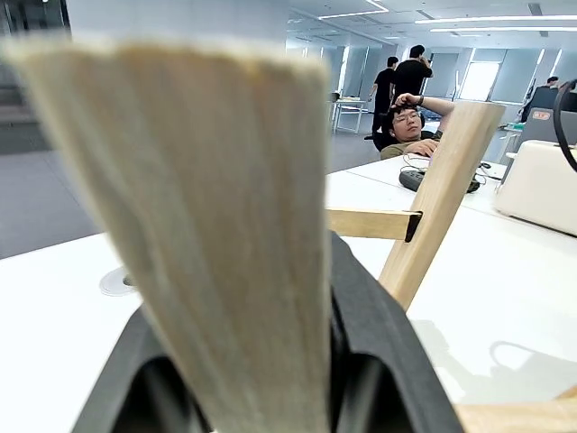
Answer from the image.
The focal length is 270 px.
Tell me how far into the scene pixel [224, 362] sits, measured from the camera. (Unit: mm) 54mm
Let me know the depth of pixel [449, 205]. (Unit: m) 0.175m
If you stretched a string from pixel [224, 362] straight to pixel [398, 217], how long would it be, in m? 0.166m
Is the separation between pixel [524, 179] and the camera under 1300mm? yes
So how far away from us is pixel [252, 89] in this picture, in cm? 4.1cm
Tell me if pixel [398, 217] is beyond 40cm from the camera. no
